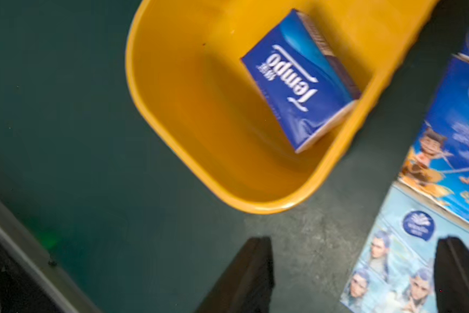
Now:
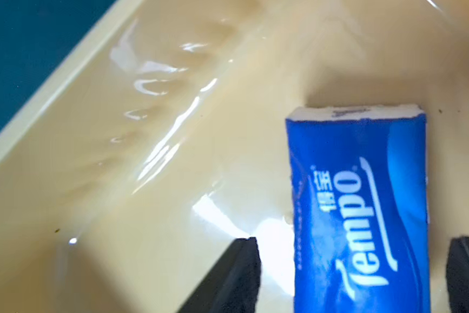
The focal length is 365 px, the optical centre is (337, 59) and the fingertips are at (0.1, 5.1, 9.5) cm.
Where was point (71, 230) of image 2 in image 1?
[210, 45]
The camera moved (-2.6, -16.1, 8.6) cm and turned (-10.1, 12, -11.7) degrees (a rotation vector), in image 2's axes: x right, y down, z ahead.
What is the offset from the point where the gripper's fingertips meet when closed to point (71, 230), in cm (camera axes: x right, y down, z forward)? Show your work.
Match in image 1: (210, 45)
Lens distortion: small
With the camera's turn undone = (210, 45) rotated by (10.1, -12, 11.7) degrees = (124, -63)
Disparity in y = -63 − 230 = -293 px
Pixels from centre = -63 − 59 = -122 px
Depth = (focal length × move down − pixels from centre × move ahead) / disparity = (365 × (-16.1) − (-122) × 8.6) / (-293) = (-5876.5 − (-1049.2)) / (-293) = -4827.3 / (-293) = 16.5 cm
Right of the camera ≈ -12.1 cm
Down from the camera ≈ 7.2 cm
Offset = (right, down, depth) − fingertips = (-12.1, 7.2, 16.5) − (0.1, 5.1, 9.5) = (-12.2, 2.1, 7.0) cm
Would the fingertips close on that exact spot? no
